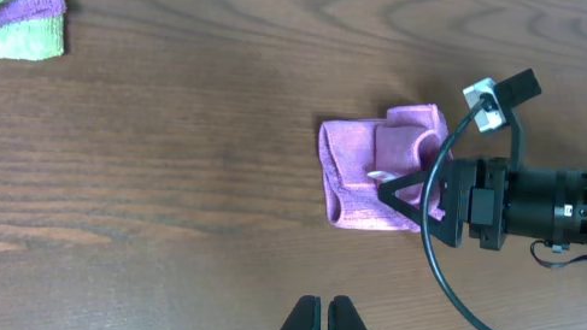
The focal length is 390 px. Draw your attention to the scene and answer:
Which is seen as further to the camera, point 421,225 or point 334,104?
point 334,104

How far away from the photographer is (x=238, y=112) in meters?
0.386

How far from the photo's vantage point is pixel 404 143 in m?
0.343

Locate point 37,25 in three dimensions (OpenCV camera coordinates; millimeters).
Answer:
(-210, -114, 340)

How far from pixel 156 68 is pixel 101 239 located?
0.532 feet

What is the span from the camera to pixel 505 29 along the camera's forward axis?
0.526 meters

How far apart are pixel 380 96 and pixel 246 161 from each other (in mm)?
170

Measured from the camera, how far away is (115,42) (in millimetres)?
376

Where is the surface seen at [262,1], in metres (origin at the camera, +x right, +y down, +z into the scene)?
(-0.033, -0.177, 0.432)

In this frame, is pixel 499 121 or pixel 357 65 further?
pixel 357 65

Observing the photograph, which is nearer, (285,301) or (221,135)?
(285,301)

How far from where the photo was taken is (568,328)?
1.340 ft

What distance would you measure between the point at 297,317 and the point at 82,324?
0.288 meters

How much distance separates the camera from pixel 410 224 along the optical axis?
371 mm

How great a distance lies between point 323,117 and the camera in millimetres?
409

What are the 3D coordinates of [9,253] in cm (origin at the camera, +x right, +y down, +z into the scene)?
(-21.2, 6.7, 30.5)

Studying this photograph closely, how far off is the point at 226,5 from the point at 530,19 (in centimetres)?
43.6

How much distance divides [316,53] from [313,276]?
236 millimetres

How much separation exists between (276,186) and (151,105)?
135mm

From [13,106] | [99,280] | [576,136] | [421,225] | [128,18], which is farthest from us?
[576,136]

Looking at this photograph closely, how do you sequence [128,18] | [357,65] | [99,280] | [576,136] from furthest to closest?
[576,136] > [357,65] > [128,18] > [99,280]

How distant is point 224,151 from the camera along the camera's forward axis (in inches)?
14.59

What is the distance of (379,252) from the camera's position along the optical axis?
378 mm
